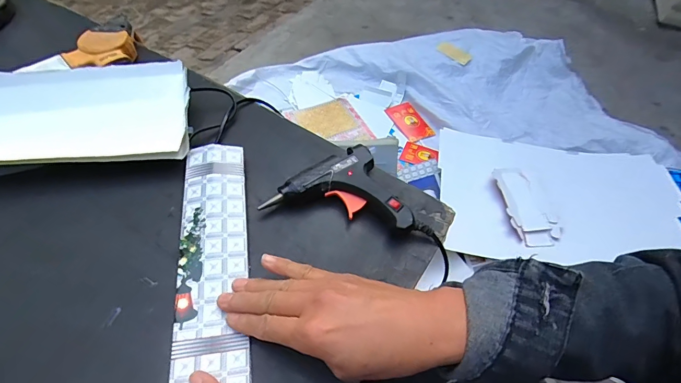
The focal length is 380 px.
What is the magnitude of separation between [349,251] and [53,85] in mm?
374

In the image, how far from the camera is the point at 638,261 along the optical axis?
30.7 centimetres

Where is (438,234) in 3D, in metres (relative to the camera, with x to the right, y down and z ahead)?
(0.096, 0.042, 0.372)

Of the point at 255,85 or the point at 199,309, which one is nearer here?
the point at 199,309

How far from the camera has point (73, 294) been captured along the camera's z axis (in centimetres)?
31.6

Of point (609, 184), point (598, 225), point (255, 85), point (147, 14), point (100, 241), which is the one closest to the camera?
point (100, 241)

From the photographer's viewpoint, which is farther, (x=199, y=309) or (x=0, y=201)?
(x=0, y=201)

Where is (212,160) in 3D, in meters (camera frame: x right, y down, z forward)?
(-0.128, -0.031, 0.379)

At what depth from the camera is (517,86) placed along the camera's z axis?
4.194ft

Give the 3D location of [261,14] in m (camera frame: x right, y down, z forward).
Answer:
(-0.318, -0.718, 1.534)

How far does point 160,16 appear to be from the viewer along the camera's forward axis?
161.1 centimetres

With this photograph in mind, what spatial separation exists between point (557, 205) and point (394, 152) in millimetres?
559

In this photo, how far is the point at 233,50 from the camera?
52.93 inches

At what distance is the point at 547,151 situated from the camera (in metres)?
1.002

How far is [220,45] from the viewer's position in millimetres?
1364

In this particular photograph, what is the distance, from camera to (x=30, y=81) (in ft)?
1.357

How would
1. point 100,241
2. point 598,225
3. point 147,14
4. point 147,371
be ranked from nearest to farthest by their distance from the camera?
point 147,371
point 100,241
point 598,225
point 147,14

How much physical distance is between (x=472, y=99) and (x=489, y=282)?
102.8 centimetres

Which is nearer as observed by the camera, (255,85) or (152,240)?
(152,240)

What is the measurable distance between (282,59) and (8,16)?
34.10 inches

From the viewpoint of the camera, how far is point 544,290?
10.48 inches

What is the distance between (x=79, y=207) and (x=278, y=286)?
8.31 inches

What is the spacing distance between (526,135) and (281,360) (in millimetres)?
1110
